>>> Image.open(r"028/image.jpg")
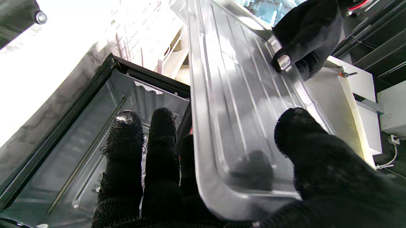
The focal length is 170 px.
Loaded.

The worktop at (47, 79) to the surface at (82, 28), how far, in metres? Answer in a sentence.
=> distance from the worktop at (47, 79) to the surface at (82, 28) is roughly 0.083m
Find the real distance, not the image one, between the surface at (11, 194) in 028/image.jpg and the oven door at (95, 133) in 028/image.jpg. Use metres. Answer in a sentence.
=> The surface at (11, 194) in 028/image.jpg and the oven door at (95, 133) in 028/image.jpg are 0.170m apart.
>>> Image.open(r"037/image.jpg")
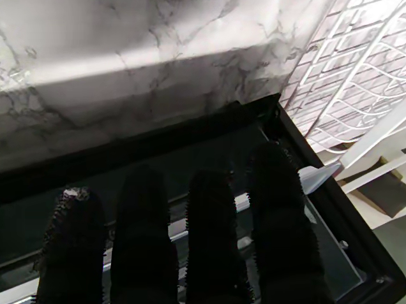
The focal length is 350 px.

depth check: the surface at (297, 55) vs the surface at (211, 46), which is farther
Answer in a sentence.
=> Between the surface at (211, 46) and the surface at (297, 55), the one that lies farther from the camera is the surface at (297, 55).
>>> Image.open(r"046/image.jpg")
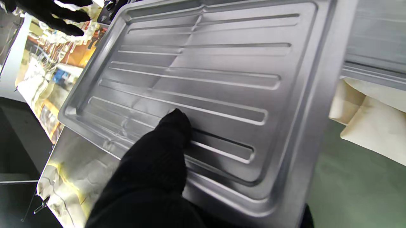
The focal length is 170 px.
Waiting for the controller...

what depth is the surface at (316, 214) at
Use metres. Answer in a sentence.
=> From where the picture was taken, the surface at (316, 214) is about 0.515m away.
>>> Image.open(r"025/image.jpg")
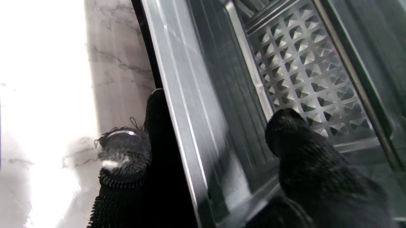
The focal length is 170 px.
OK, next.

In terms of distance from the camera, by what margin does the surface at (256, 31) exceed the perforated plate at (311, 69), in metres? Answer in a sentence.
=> The front-to-back separation from the perforated plate at (311, 69) back to the surface at (256, 31) is 0.046m.
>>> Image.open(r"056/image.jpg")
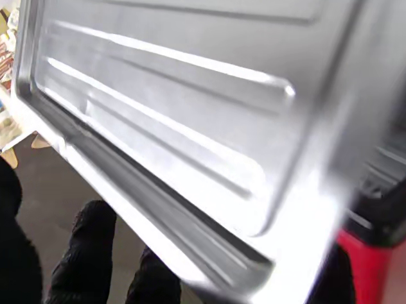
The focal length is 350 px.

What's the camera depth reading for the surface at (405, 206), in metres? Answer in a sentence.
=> The z-distance from the camera to the surface at (405, 206) is 0.195m.
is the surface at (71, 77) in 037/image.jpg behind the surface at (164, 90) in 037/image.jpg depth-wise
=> No
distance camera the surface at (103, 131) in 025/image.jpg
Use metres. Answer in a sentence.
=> Along the camera's viewing axis, the surface at (103, 131) in 025/image.jpg is 0.138m out.
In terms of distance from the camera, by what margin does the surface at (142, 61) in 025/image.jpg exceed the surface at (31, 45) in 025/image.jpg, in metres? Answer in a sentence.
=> The front-to-back separation from the surface at (31, 45) in 025/image.jpg back to the surface at (142, 61) in 025/image.jpg is 0.065m.
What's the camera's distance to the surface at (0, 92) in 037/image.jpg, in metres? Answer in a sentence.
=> Seen from the camera, the surface at (0, 92) in 037/image.jpg lies at a depth of 0.184m.
